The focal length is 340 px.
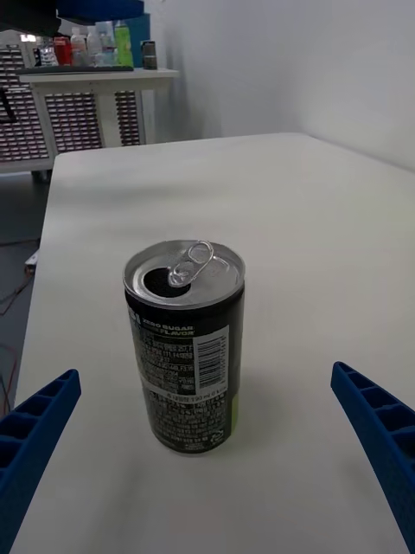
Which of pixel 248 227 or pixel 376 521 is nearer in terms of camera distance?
pixel 376 521

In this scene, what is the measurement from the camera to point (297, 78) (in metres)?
0.838

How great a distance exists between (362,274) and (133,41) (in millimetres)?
1756

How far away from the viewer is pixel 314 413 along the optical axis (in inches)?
7.88

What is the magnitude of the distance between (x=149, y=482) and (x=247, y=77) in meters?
1.188

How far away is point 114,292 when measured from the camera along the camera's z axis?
0.307m

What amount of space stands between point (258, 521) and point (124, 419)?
0.090 metres

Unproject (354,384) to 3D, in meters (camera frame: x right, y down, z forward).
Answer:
(0.057, 0.040, 0.128)

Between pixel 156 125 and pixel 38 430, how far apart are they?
2.697 m

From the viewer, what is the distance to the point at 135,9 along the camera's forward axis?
1.089ft

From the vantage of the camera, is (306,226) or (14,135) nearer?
(306,226)

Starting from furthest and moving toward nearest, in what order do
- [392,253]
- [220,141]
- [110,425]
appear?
[220,141] > [392,253] > [110,425]

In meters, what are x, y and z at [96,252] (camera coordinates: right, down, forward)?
(-0.117, -0.030, 0.370)

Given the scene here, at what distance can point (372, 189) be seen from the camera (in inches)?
20.60

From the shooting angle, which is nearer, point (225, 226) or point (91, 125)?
point (225, 226)

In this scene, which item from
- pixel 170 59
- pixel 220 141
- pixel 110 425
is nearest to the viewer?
pixel 110 425

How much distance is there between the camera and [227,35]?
1.152 metres

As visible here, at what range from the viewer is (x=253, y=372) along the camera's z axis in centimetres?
22.8

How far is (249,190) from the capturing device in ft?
1.712

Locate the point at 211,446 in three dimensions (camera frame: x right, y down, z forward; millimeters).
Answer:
(4, 88, 179)

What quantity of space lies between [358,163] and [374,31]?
8.89 inches

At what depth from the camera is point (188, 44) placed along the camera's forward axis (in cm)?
153.5

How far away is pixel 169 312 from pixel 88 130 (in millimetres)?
3008
